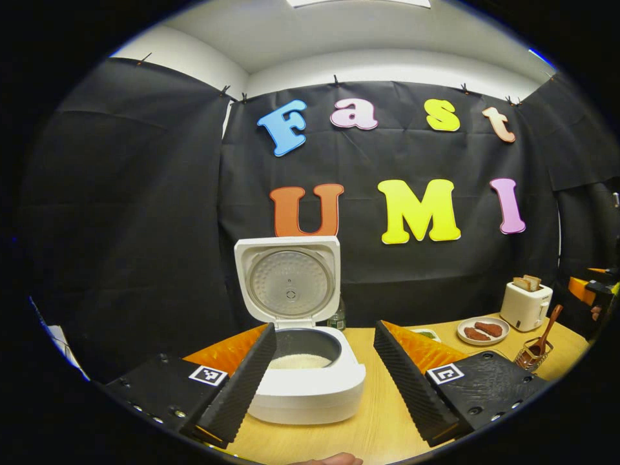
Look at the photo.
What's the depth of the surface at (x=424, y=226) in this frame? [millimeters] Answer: The surface at (x=424, y=226) sits about 707 mm away.
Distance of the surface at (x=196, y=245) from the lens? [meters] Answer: 0.735 m or so.
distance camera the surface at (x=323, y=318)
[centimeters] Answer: 44.5 cm, roughly.
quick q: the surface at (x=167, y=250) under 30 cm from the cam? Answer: No
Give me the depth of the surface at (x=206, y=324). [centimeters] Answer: Close to 69.5 cm.
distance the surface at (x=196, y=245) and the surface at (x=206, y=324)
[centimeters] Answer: ~37.0 cm
